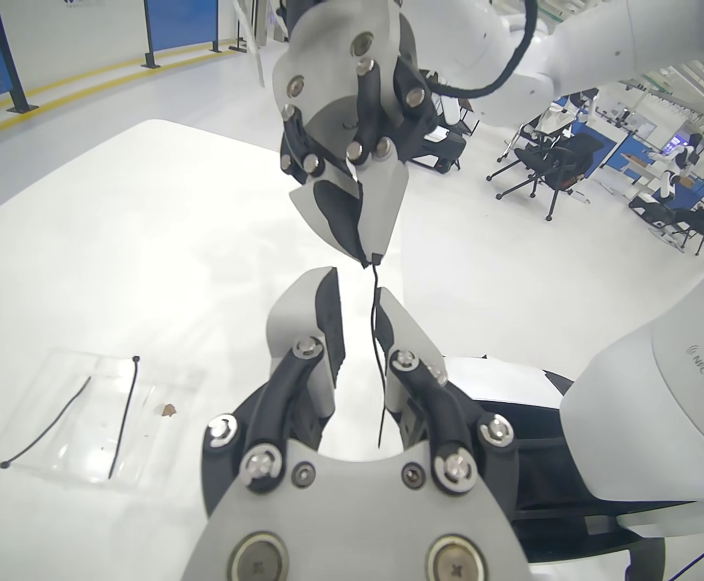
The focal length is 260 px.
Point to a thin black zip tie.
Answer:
[373, 316]

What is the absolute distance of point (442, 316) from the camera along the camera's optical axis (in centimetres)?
132.9

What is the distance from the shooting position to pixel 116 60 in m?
1.918

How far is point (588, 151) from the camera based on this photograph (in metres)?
2.252

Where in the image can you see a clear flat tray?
(65, 379)

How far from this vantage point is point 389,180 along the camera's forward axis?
0.108 meters

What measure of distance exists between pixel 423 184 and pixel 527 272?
1086 millimetres

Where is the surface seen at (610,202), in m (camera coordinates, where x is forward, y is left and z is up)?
(3.464, -3.536, 1.242)

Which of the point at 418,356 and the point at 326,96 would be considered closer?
the point at 418,356

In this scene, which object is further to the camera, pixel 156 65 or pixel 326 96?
pixel 156 65

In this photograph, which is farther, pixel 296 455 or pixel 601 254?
pixel 601 254

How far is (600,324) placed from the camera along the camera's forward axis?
1.636m

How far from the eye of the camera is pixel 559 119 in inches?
103.60

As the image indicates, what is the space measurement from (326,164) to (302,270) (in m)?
0.287

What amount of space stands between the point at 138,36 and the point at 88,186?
118.12 inches

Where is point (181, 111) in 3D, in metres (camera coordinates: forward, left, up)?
(1.869, 1.320, 1.336)

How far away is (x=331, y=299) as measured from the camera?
104 millimetres

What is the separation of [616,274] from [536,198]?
108.5cm

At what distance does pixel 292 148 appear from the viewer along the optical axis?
12.1 centimetres
